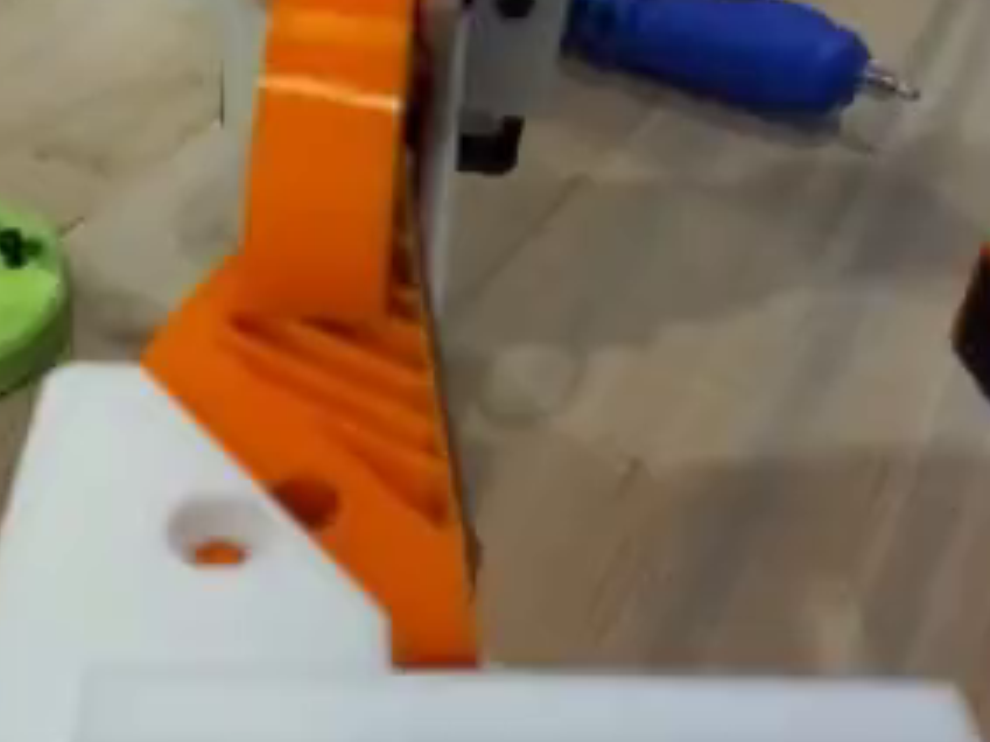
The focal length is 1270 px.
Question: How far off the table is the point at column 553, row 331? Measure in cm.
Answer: 0.0

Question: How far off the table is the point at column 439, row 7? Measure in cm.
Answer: 19.6

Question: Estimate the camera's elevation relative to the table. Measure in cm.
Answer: 28.4

